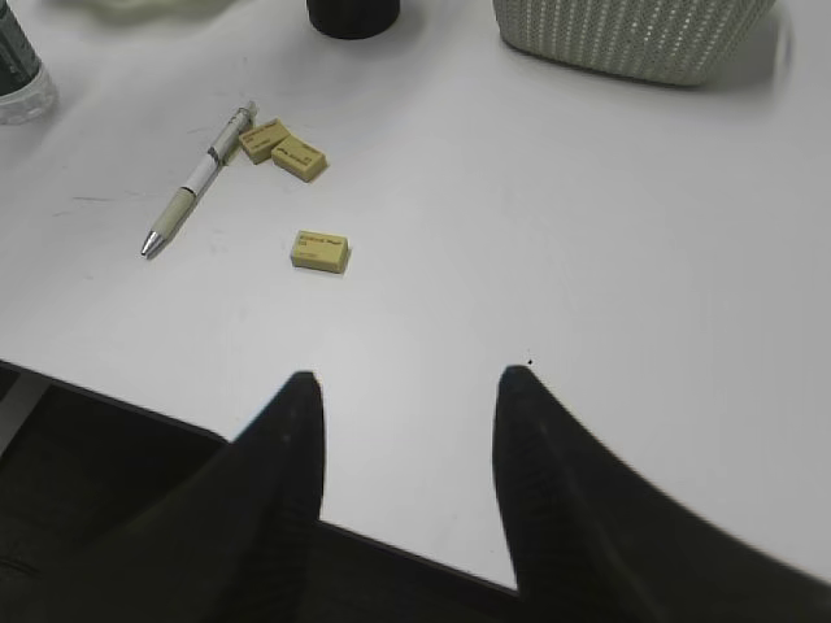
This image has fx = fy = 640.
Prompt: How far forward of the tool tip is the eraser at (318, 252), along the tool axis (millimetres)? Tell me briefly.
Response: Still 251 mm.

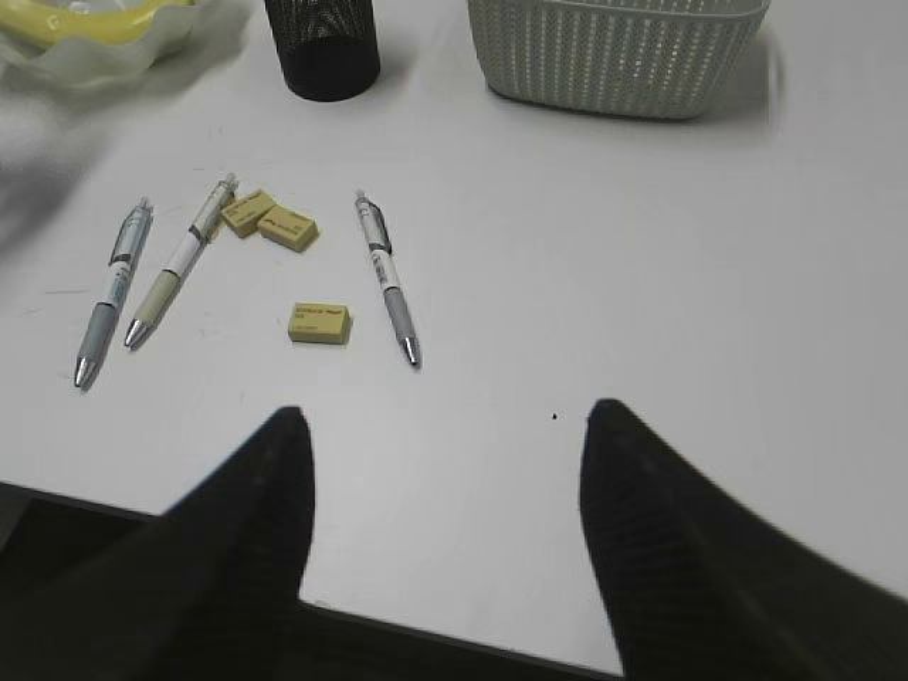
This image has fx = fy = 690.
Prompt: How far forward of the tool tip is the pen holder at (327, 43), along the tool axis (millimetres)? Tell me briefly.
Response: Still 417 mm.

